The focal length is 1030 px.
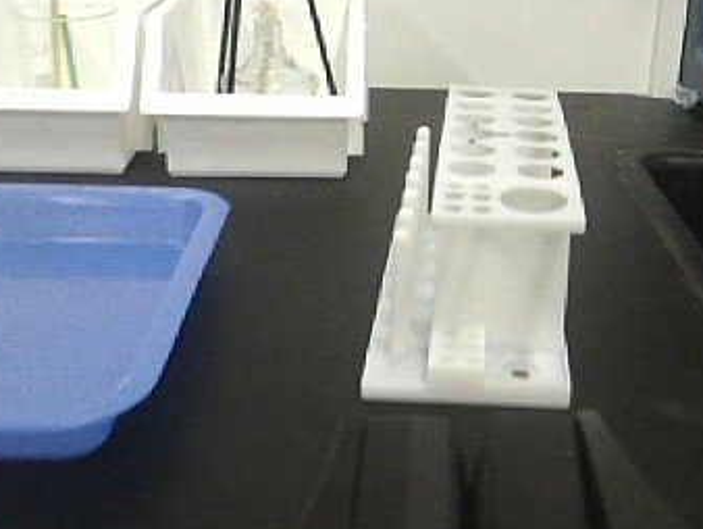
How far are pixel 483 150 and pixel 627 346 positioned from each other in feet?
0.424

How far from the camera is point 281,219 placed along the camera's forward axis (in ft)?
2.286

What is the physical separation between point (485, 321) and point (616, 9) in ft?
1.953

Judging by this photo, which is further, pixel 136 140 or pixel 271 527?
pixel 136 140

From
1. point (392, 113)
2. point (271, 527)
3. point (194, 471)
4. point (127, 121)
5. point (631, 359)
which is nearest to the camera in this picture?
point (271, 527)

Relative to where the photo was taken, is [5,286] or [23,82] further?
[23,82]

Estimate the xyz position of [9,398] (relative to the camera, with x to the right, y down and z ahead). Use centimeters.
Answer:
(-15.5, 6.1, 49.5)

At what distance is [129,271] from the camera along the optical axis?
62.2cm

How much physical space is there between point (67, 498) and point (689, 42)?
0.763 metres

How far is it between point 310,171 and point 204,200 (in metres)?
0.146

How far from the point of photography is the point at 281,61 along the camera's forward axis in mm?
840

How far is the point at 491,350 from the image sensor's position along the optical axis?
1.633 ft

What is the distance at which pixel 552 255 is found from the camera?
18.95 inches

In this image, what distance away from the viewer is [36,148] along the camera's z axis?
77.2 centimetres

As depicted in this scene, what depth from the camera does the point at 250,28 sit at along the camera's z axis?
0.816 m

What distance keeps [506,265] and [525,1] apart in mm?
575

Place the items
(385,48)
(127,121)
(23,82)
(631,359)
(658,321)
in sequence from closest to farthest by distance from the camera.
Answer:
1. (631,359)
2. (658,321)
3. (127,121)
4. (23,82)
5. (385,48)

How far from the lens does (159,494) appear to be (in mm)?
430

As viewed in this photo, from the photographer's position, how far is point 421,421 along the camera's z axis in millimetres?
112

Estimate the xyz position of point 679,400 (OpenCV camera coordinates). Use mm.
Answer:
(158, 66, 485)

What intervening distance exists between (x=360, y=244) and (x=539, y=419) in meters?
0.220

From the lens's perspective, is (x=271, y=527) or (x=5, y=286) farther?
(x=5, y=286)

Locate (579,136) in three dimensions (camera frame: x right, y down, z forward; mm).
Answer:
(199, -112, 880)
